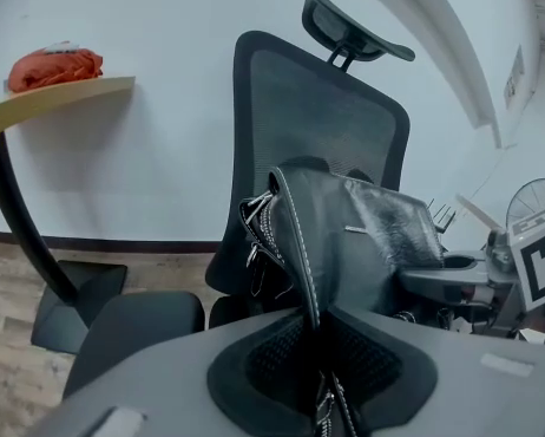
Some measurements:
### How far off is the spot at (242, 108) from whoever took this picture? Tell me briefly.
307 millimetres from the camera.

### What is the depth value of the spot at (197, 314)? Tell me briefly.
Roughly 117 millimetres from the viewpoint.

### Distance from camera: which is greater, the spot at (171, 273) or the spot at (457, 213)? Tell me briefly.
My answer is the spot at (457, 213).

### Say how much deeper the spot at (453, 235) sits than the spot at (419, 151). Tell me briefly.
Around 503 millimetres, I think.

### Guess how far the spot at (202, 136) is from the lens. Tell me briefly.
Roughly 586 millimetres.

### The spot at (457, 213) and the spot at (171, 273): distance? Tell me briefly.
Close to 2423 millimetres.

